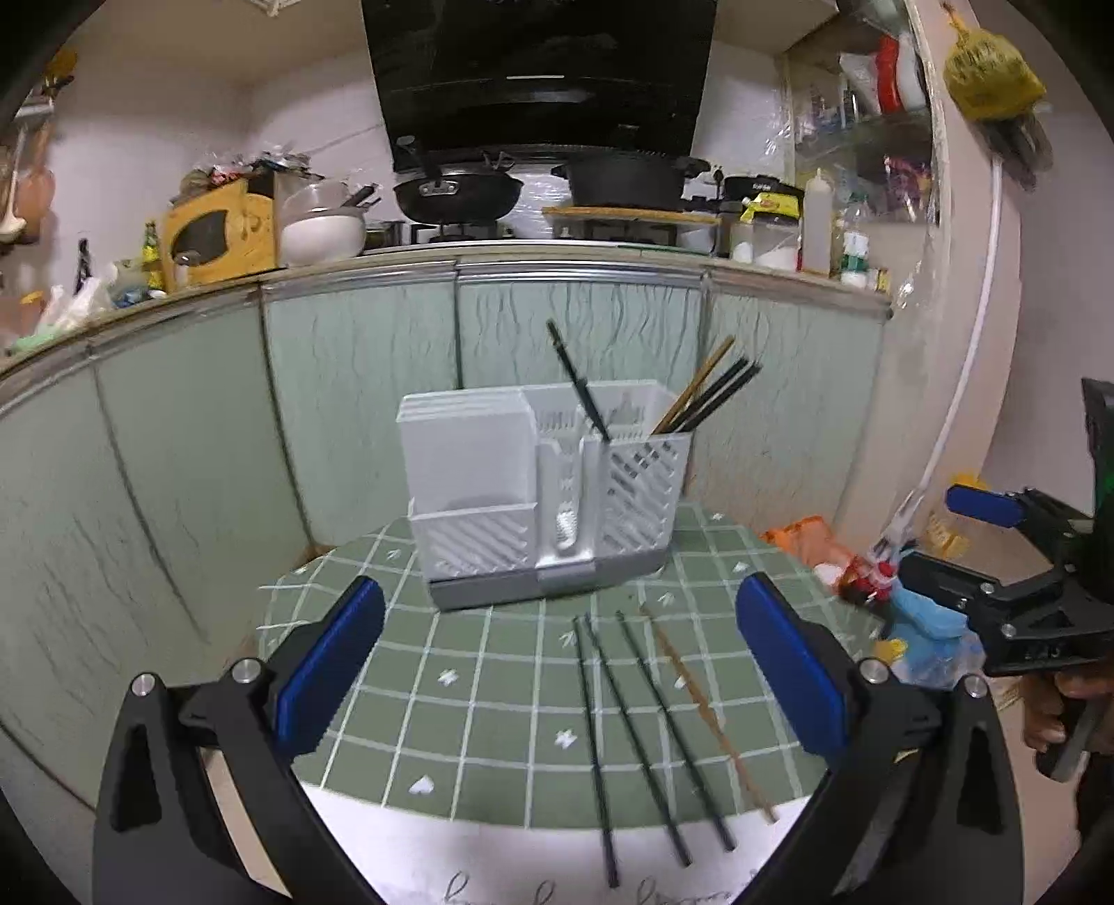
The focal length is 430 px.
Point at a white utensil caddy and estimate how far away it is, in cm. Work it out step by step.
Location: (582, 514)
Edge pixels: (410, 505), (684, 471)
Size in pixels = √((684 - 410)² + (505 - 471)²) = 276 px
True size ≈ 23.9 cm
Depth = focal length × true size / size in pixels = 430 × 23.9 / 276 = 37.2 cm
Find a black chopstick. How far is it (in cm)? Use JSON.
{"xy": [675, 730], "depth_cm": 26.9}
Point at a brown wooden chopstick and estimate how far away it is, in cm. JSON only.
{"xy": [705, 711], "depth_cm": 28.2}
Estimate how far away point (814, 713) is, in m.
0.062
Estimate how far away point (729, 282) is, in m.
0.678
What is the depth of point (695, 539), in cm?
48.7
